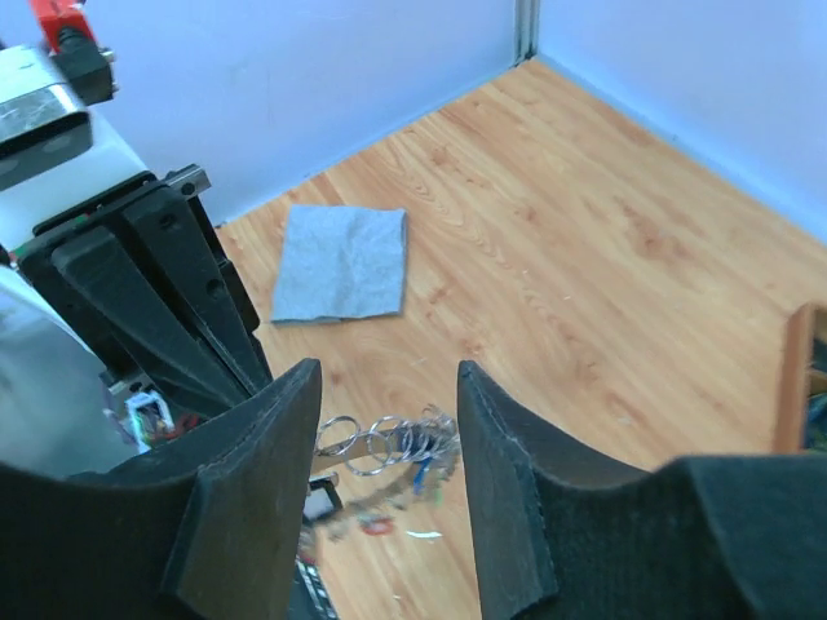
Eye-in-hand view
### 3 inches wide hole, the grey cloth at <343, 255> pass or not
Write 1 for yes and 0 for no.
0

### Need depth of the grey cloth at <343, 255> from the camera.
Around 27.1 inches.

